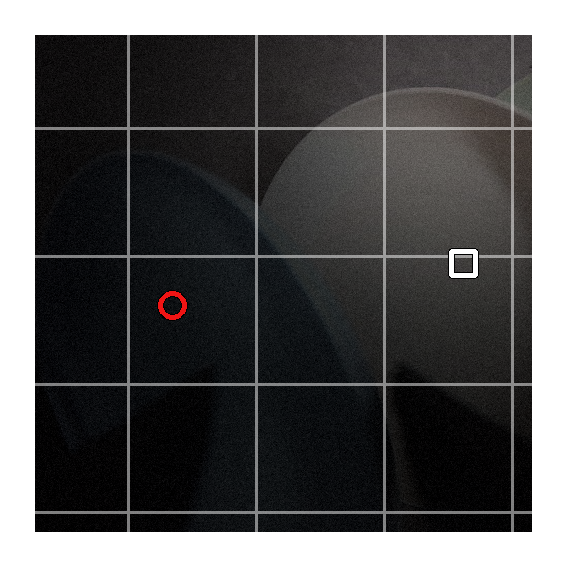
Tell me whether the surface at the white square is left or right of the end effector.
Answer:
The surface at the white square? right.
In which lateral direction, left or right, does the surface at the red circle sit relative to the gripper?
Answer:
Left.
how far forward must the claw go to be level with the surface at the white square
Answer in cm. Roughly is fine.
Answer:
Approx. 10cm.
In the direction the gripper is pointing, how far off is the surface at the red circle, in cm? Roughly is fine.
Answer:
6cm along the approach axis.
